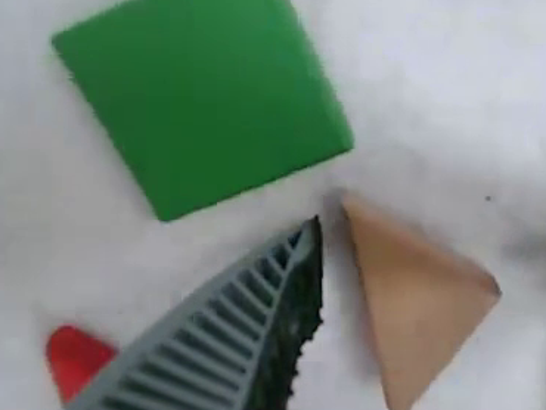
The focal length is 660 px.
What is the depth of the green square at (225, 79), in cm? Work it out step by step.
True span ≈ 3.6 cm
Edge pixels: (107, 134), (310, 41)
Apparent span = √((310 - 107)² + (134 - 41)²) = 223 px
Distance from the camera = focal length × true span / apparent span = 660 × 3.6 / 223 = 10.7 cm
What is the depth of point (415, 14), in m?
0.110
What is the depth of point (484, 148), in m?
0.117
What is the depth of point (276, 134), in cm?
10.7
